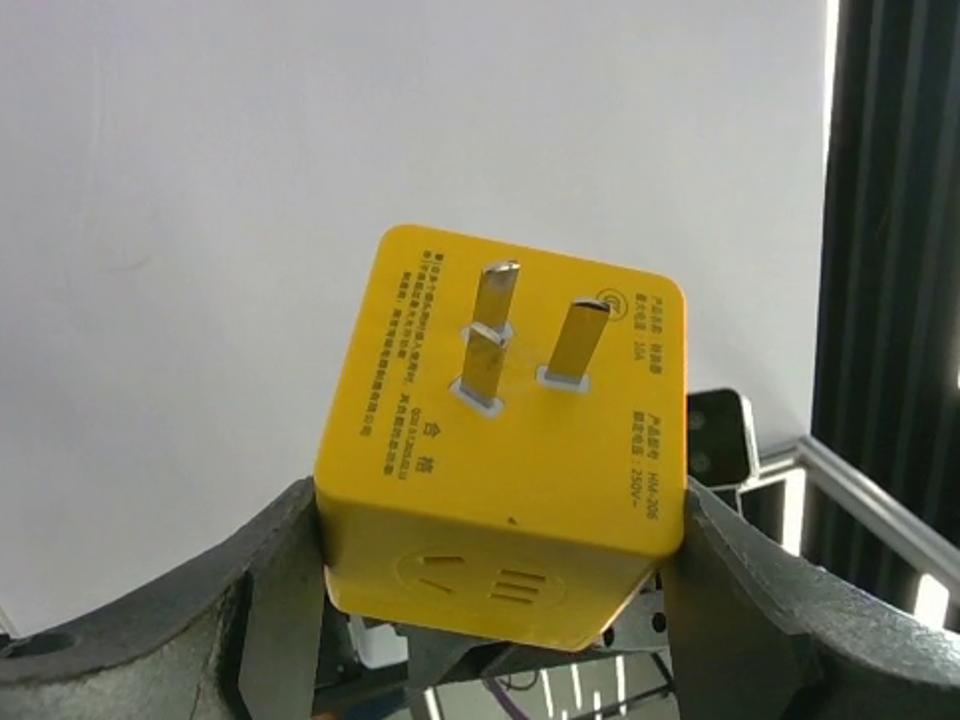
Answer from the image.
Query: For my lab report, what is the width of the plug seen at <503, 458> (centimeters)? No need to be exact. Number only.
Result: 6
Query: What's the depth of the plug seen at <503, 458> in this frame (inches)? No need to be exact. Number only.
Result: 5
